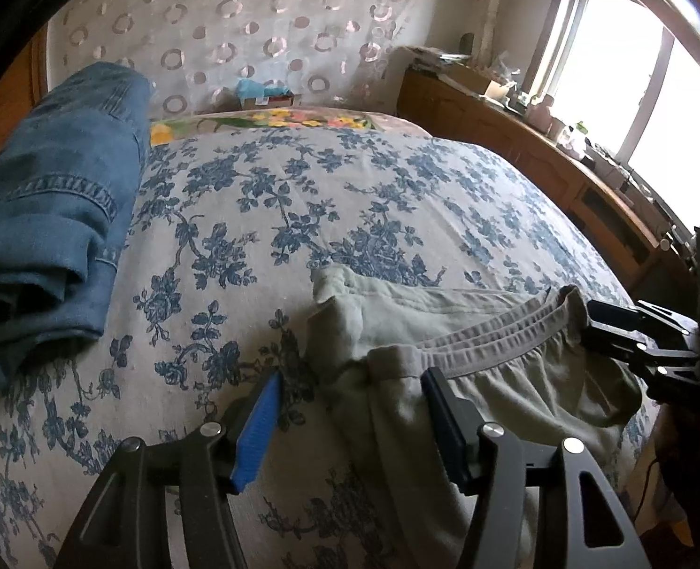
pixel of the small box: (265, 99)
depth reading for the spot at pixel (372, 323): 5.2 inches.
